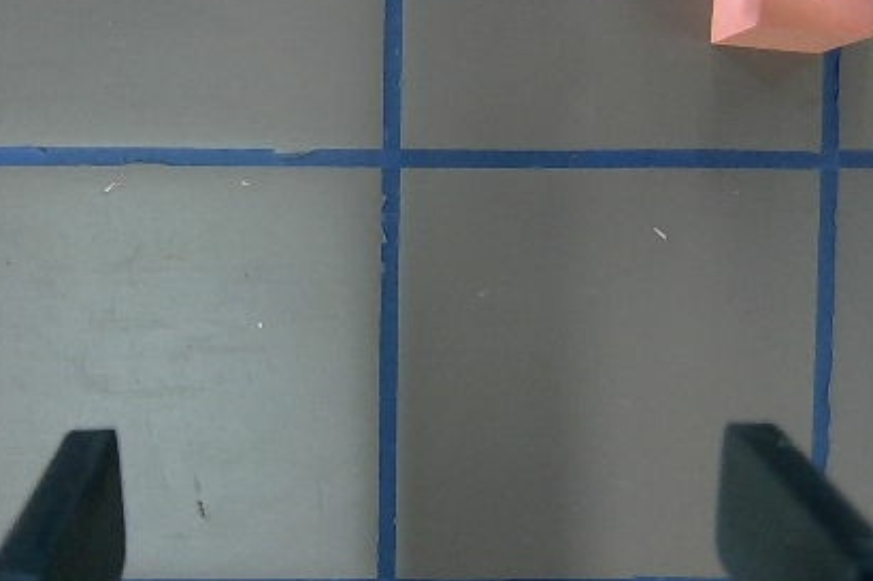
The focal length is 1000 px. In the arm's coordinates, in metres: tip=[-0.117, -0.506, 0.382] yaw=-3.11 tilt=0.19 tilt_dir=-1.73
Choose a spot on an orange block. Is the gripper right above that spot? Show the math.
Orange block: at (759, 15)
Where the gripper would land: (361, 264)
Gap right in the image ≈ 0.190 m
Gap up in the image ≈ 0.121 m
Image right, in the arm's axes = (cos(yaw), sin(yaw)) = (cos(-3.11), sin(-3.11)) = (-1.000, -0.032)
Image up, in the arm's axes = (-sin(yaw), cos(yaw)) = (0.032, -1.000)
Move = gap right × image right + gap up × image up = 0.190 × (-1.000, -0.032) + 0.121 × (0.032, -1.000) = (-0.186, -0.127) m
New position = tip + move = (-0.117, -0.506) + (-0.186, -0.127) = (-0.303, -0.633) m
Distance to move = √((-0.186)² + (-0.127)²) = 0.225 m
Lined up (within 0.02 m)? 0.225 ≥ 0.02, so no
